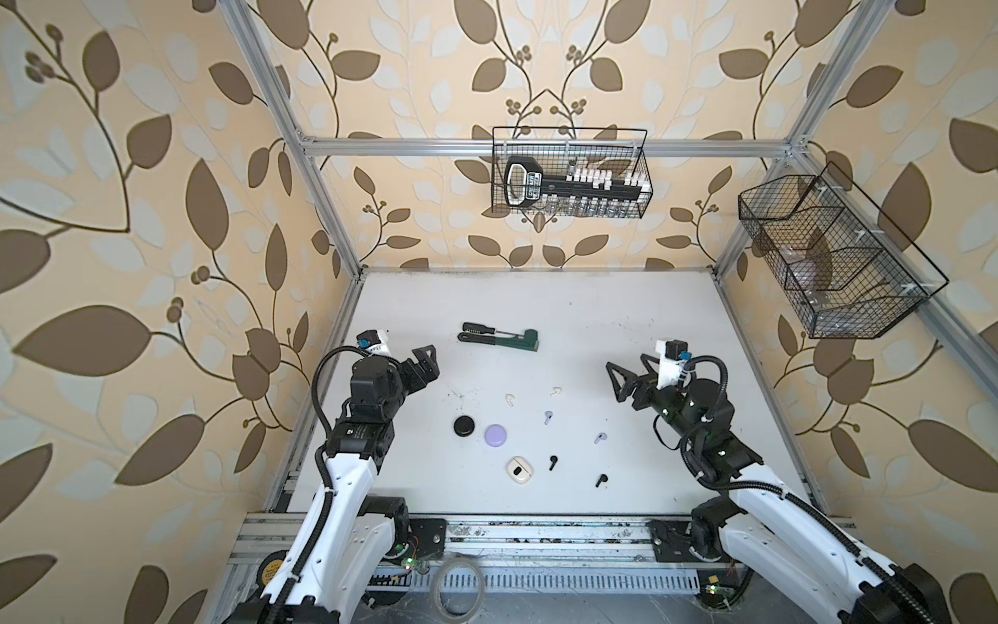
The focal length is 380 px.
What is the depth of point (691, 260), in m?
1.238
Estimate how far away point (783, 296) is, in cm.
75.4
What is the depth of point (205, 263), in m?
0.678
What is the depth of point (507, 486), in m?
0.826
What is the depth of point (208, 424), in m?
0.688
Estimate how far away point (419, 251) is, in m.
1.210
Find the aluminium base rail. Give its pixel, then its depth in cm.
(463, 538), 76.8 cm
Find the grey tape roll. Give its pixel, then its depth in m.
(437, 574), 0.686 m
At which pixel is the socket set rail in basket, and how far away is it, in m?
(580, 189), 0.846 m
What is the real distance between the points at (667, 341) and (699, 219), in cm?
59.0
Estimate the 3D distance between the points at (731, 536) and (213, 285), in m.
0.992
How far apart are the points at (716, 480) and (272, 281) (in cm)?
95.0
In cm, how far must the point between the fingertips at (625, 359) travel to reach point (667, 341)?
12.3
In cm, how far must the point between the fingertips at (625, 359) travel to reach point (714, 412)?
23.4
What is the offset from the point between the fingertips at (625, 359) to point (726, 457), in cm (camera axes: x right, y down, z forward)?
9.9, 12.6, -19.9
